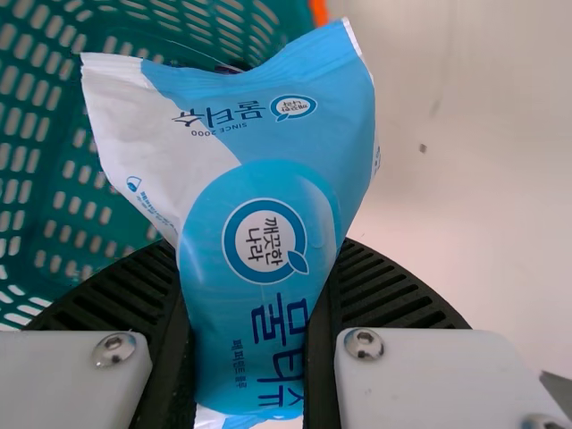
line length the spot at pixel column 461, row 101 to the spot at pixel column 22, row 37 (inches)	14.9
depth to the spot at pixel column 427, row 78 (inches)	11.2
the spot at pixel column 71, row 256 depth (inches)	15.7
